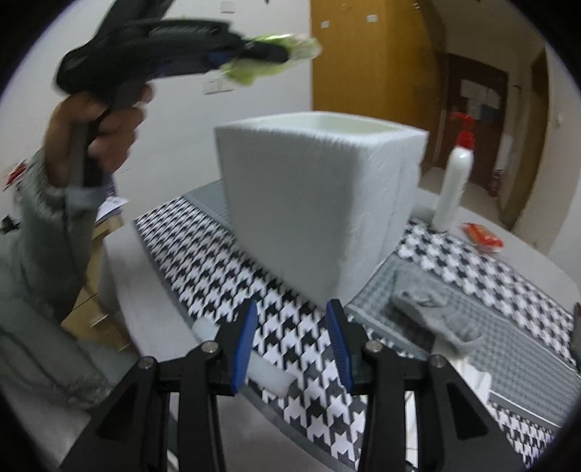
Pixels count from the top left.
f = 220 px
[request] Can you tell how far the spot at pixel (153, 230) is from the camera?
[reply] Around 0.342 m
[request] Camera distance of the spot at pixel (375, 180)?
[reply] Around 0.131 m
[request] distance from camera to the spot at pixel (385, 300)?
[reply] Around 0.221 m
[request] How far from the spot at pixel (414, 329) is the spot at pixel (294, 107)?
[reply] Around 1.570 m
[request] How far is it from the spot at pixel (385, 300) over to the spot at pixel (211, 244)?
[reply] Around 0.241 m
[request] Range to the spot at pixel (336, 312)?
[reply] Around 0.107 m
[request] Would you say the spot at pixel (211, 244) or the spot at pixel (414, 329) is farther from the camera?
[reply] The spot at pixel (211, 244)
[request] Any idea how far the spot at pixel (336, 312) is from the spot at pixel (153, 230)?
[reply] Around 0.362 m
